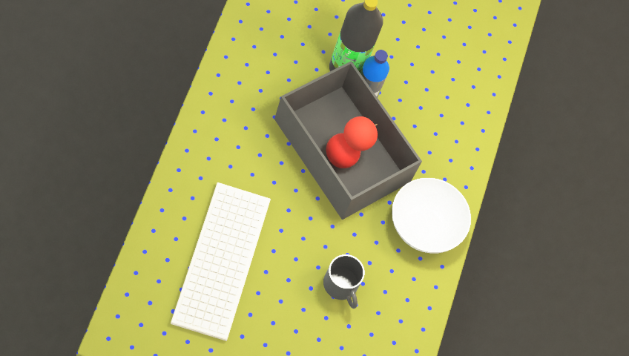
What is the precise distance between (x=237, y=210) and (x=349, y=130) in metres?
0.317

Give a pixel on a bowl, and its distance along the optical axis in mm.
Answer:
(431, 215), 3097 mm

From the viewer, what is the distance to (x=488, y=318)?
12.146ft

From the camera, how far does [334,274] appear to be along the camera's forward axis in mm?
2998

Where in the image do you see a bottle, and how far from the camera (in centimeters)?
(376, 70), 306.9 centimeters

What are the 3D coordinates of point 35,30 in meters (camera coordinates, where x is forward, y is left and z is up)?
(3.848, 0.824, 0.434)

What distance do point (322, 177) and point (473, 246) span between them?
88.7 centimetres

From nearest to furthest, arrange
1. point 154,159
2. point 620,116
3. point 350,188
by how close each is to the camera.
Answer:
point 350,188
point 154,159
point 620,116

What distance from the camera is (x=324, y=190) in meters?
3.070

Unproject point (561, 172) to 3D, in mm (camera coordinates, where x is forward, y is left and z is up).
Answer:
(3933, -746, 17)

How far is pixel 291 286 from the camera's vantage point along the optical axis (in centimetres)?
297.3

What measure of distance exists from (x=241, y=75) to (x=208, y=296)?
1.898 ft

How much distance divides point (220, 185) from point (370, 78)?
43.7cm

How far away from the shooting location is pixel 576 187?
392.1 cm

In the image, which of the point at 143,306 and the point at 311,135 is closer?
the point at 143,306

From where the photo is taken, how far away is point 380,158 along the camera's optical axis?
3.139m

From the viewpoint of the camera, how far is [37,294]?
352.4 cm

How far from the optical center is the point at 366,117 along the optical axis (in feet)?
10.380

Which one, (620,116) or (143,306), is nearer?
(143,306)
